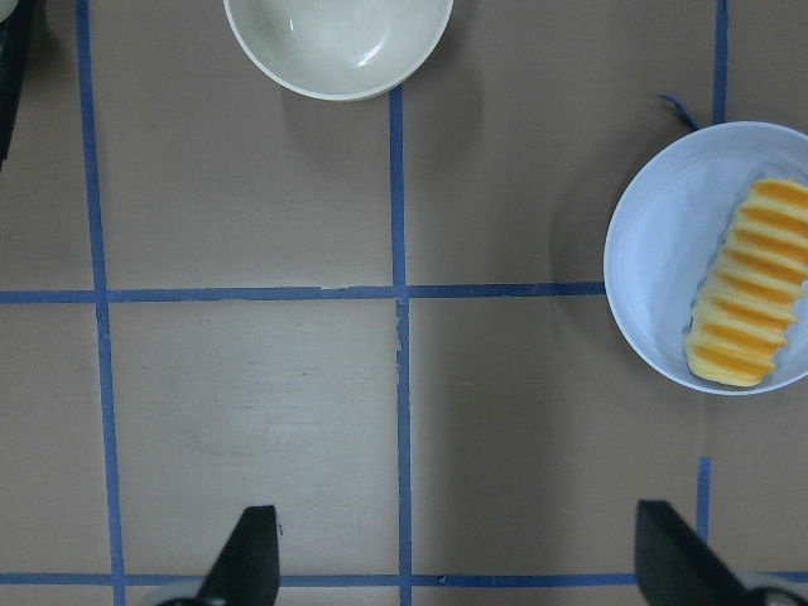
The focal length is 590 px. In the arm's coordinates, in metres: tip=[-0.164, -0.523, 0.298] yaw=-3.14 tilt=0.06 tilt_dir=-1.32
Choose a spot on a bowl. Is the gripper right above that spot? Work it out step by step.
Bowl: pixel (330, 49)
Going straight down, the gripper lands at: (432, 357)
Error right in the image: about -0.074 m
Error up in the image: about 0.236 m
Image right, in the arm's axes = (cos(yaw), sin(yaw)) = (cos(-3.14), sin(-3.14)) = (-1.000, -0.002)
Image up, in the arm's axes = (-sin(yaw), cos(yaw)) = (0.002, -1.000)
Move = error right * image right + error up * image up = -0.074 * (-1.000, -0.002) + 0.236 * (0.002, -1.000) = (0.074, -0.236) m
New position = tip + move = (-0.164, -0.523) + (0.074, -0.236) = (-0.090, -0.759) m
Length of the move = sqrt(0.074^2 + (-0.236)^2) = 0.247 m
Lined up (within 0.02 m)? 0.247 >= 0.02, so no
